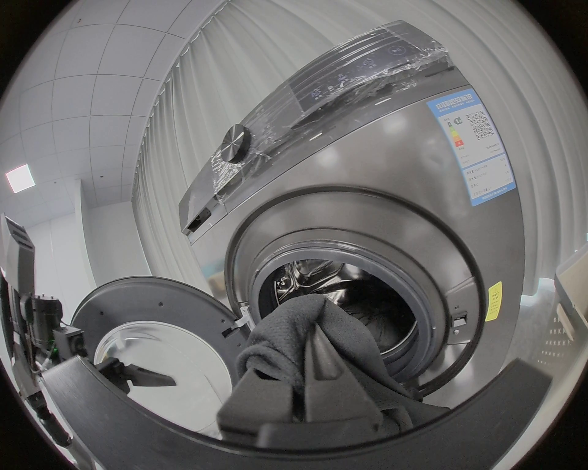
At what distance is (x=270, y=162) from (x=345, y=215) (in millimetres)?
117

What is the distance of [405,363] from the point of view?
0.586 ft

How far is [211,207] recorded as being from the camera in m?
0.281

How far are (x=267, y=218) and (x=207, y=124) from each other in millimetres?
1053

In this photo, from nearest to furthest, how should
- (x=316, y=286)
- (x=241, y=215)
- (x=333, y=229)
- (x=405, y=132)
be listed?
(x=405, y=132)
(x=333, y=229)
(x=241, y=215)
(x=316, y=286)

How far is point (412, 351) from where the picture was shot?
17.9cm

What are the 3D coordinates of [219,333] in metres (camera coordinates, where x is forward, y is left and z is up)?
(0.282, 0.158, -0.208)

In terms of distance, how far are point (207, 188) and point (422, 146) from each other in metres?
0.331

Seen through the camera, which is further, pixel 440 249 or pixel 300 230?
pixel 300 230

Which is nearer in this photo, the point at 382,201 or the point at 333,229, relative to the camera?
the point at 382,201

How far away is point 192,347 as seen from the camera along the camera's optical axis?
0.778ft

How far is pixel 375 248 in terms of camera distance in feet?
0.565

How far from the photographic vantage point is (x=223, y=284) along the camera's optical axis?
34.7 centimetres

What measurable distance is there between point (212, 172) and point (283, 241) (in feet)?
0.621

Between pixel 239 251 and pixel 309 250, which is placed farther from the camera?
pixel 239 251

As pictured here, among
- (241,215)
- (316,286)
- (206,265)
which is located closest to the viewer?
(241,215)

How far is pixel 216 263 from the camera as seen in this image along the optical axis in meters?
0.334

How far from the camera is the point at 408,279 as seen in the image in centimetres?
15.6

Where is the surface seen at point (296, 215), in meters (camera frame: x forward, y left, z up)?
(0.208, -0.003, 0.026)

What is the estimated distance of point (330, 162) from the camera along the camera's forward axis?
0.163 m

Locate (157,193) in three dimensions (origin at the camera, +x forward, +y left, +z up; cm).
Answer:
(151.4, 164.4, 49.8)

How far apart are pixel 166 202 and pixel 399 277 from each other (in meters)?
1.962

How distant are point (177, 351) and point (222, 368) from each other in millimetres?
100
